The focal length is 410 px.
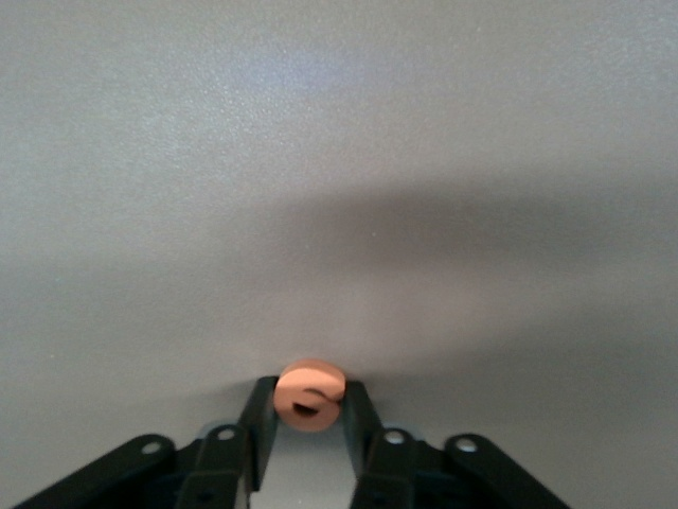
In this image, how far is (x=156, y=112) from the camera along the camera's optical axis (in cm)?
14.0

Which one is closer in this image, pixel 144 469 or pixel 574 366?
pixel 144 469

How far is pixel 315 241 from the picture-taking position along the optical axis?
14.5 cm

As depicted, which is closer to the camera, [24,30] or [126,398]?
[24,30]

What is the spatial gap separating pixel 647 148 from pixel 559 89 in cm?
3.5

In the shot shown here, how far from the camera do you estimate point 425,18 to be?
127 millimetres

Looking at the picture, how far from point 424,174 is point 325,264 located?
0.046 m

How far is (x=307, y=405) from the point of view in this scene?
0.149 meters

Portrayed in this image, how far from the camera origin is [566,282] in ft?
0.466

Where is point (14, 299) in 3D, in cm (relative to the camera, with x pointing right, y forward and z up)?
(-12.8, 15.8, -1.7)

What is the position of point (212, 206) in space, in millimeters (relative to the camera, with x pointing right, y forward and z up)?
(-46, 145, 18)

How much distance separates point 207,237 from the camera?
0.148m

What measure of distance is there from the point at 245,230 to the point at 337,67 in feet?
0.208

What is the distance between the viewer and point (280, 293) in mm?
150

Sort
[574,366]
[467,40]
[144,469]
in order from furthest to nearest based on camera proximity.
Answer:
1. [574,366]
2. [467,40]
3. [144,469]

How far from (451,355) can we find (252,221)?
87 millimetres

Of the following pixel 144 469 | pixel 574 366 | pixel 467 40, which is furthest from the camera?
pixel 574 366

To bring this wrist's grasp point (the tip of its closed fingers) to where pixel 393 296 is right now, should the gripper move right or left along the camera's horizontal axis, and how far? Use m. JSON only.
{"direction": "right", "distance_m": 0.029}

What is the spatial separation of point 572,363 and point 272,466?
0.123 meters

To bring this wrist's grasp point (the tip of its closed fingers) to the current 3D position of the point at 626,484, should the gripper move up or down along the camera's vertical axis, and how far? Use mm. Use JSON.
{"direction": "down", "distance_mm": 28}

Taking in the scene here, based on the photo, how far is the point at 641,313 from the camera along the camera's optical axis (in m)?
0.142

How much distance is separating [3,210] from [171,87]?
8.0cm

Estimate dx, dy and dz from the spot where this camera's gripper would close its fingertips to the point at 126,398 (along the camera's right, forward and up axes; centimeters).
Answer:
(-7.6, 0.0, 0.3)

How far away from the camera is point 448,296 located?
0.146 m

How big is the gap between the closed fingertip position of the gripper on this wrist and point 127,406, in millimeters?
76

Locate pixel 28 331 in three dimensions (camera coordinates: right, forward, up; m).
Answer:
(-0.124, 0.161, -0.030)
